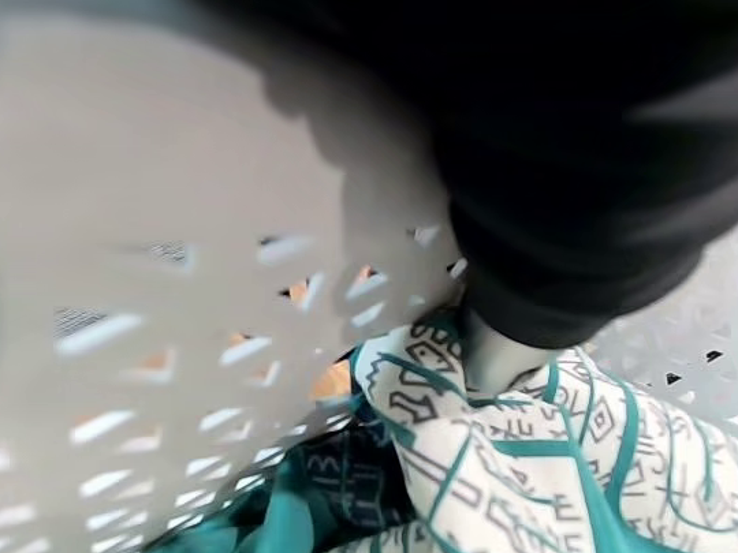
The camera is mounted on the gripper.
Determine the distance from the surface at <469, 466> to the surface at <574, 479>.
Options: 2.9 cm | 4.1 cm

2.9 cm

From the camera, how far is the surface at <43, 497>?
Options: 6.6 cm | 11.0 cm

6.6 cm

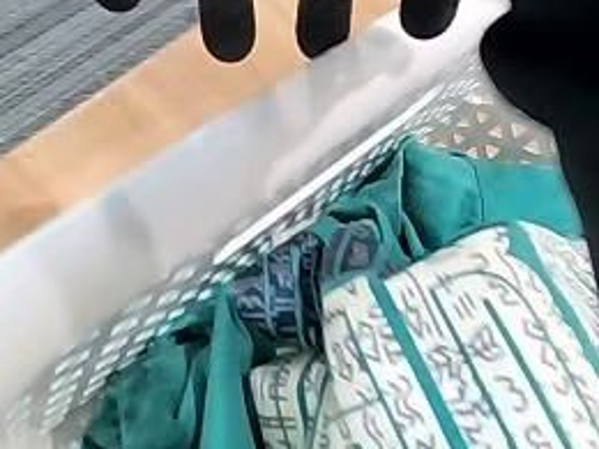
Determine the distance from the surface at <365, 107> to the surface at <111, 28>.
Options: 64.4 cm | 119.3 cm

64.4 cm

From the camera, how far is the surface at <40, 24>?
Options: 108.3 cm | 163.2 cm | 71.8 cm

71.8 cm

